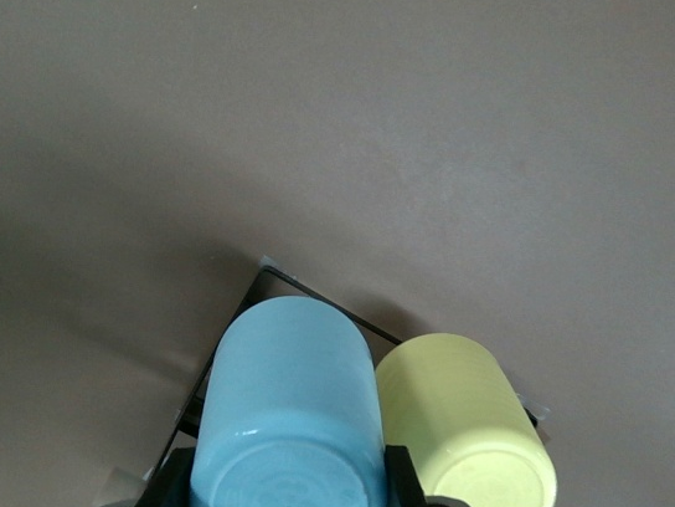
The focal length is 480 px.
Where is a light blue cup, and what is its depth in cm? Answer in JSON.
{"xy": [287, 455], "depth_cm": 13.0}
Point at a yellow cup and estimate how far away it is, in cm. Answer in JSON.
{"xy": [467, 430], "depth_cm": 19.5}
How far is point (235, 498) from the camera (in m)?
0.13
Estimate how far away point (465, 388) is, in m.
0.22
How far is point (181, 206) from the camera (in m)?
0.31
